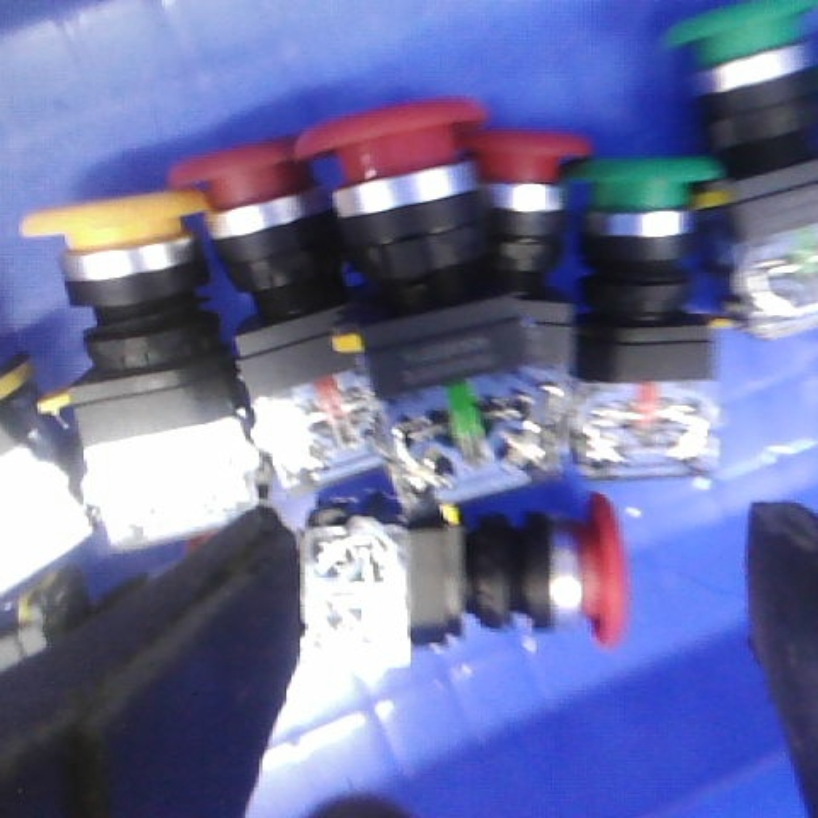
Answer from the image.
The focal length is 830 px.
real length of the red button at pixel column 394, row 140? approximately 3.6 cm
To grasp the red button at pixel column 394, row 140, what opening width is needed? approximately 1.2 cm
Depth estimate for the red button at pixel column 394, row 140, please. approximately 15.6 cm
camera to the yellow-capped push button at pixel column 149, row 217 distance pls approximately 17.3 cm
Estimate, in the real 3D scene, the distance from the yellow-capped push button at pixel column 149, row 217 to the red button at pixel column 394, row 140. approximately 5.6 cm
